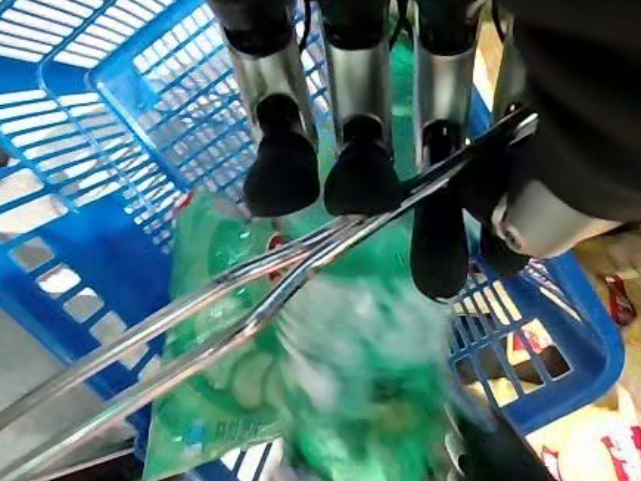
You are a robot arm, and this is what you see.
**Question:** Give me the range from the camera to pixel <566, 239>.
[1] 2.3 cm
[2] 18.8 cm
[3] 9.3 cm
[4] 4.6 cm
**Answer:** [3] 9.3 cm

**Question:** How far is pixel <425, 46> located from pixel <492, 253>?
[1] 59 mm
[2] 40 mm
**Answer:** [1] 59 mm

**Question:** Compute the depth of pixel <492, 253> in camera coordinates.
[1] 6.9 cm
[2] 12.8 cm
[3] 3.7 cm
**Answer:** [2] 12.8 cm

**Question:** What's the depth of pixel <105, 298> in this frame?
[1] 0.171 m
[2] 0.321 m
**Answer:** [2] 0.321 m

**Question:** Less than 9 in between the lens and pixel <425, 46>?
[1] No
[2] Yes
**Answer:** [2] Yes

